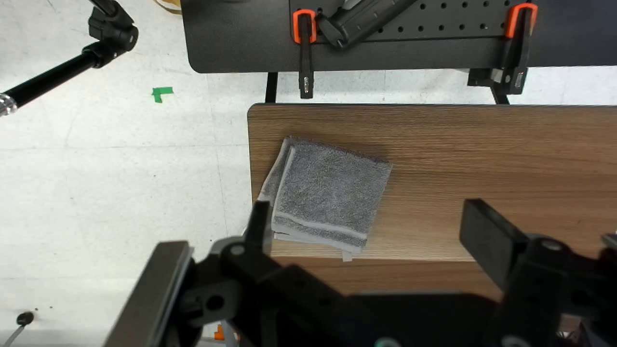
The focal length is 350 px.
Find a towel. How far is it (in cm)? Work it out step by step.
Location: (324, 184)
Opposite edges: (265, 180), (376, 213)
Apparent span = sqrt((376 - 265)**2 + (213 - 180)**2) = 116 px
True span ~ 18.5 cm
Distance from the camera = focal length * true span / apparent span = 350 * 18.5 / 116 = 55.8 cm
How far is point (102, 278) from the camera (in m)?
1.608
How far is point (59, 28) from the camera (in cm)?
117.4
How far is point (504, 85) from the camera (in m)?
0.454
